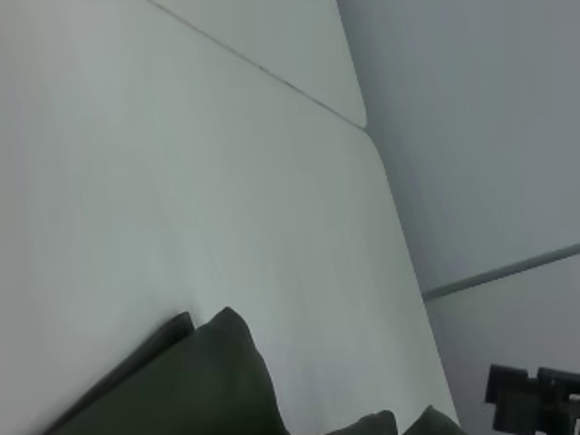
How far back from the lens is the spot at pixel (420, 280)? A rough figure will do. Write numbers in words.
nine hundred twelve millimetres
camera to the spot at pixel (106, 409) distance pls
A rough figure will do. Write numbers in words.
three hundred ninety-eight millimetres
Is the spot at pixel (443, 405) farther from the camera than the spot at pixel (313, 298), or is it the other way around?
the spot at pixel (443, 405)
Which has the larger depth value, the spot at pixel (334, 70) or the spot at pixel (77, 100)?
the spot at pixel (334, 70)
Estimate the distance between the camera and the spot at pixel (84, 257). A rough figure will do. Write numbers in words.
four hundred thirty-nine millimetres
